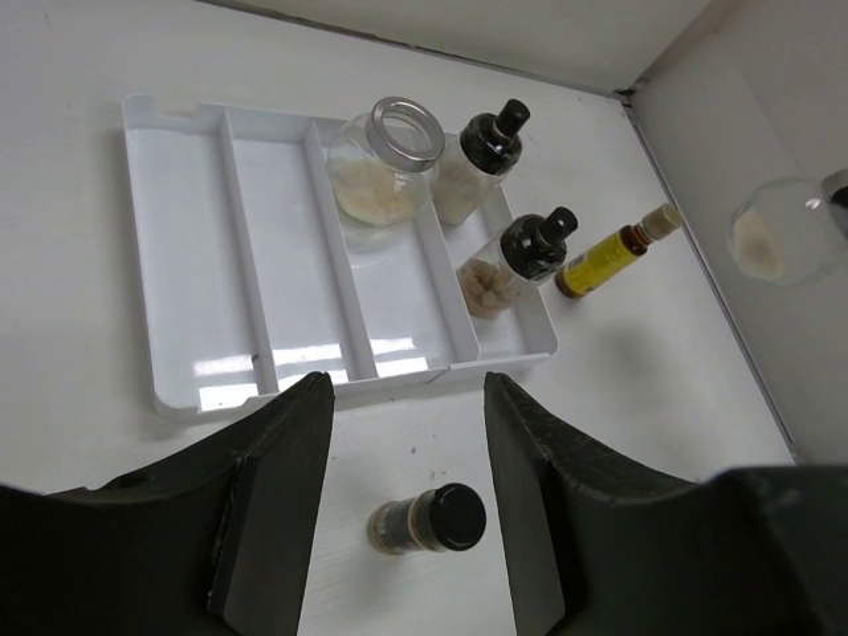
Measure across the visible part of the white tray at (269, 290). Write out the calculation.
True size ≈ 36.3 cm
Edge pixels: (140, 260), (510, 219)
Size in pixels = √((510 − 140)² + (260 − 219)²) = 372 px
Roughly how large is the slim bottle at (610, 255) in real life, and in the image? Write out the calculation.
True size ≈ 15.3 cm
Edge pixels: (561, 289), (677, 211)
Size in pixels = √((677 − 561)² + (289 − 211)²) = 140 px
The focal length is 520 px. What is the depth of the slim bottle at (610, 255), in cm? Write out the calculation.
Depth = focal length × true size ÷ size in pixels = 520 × 15.3 ÷ 140 = 56.8 cm
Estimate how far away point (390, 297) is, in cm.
49.0
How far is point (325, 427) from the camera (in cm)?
13.9
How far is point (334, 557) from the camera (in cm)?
37.8
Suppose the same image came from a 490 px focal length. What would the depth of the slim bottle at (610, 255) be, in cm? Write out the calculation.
Depth = focal length × true size ÷ size in pixels = 490 × 15.3 ÷ 140 = 53.5 cm
